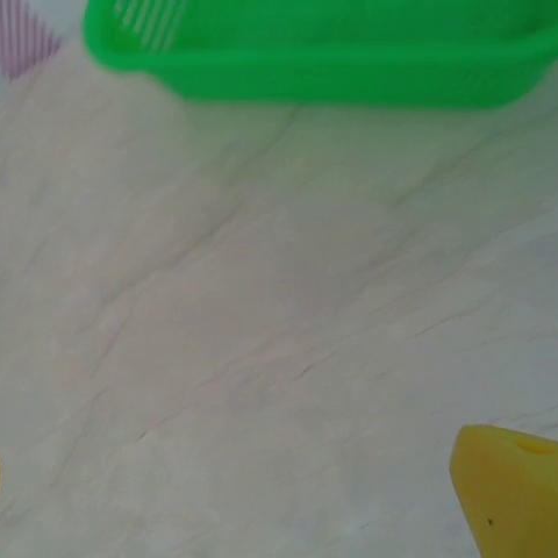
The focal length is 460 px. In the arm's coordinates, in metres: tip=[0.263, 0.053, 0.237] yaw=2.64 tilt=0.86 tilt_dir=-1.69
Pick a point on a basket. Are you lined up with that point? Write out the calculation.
Basket: at (336, 52)
Going straight down, the gripper lands at: (364, 437)
Offset right in the picture ~ 0.019 m (measured parallel to the ground, though from here the point appears left of the landing spot)
Offset up in the picture ~ 0.227 m
Picture right, in the arm's axes = (cos(yaw), sin(yaw)) = (cos(2.64), sin(2.64)) = (-0.877, 0.481)
Picture up, in the arm's axes = (-sin(yaw), cos(yaw)) = (-0.481, -0.877)
Move = offset right * picture right + offset up * picture up = 0.019 * (-0.877, 0.481) + 0.227 * (-0.481, -0.877) = (-0.126, -0.190) m
Target = tip + move = (0.263, 0.053) + (-0.126, -0.190) = (0.137, -0.137) m
Length of the move = sqrt((-0.126)**2 + (-0.190)**2) = 0.228 m
Lined up (within 0.02 m)? 0.228 >= 0.02, so no
